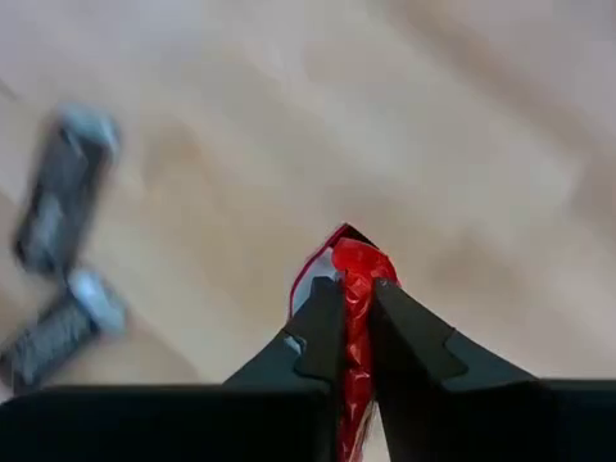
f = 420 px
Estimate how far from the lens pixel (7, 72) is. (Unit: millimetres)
209 mm.

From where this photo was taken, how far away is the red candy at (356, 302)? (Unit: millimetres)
97 mm.

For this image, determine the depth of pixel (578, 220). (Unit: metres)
0.155 m.

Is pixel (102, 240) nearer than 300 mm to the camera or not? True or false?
True.

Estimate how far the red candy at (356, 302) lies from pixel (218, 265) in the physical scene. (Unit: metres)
0.111 m.

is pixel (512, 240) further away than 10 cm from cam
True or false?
True.

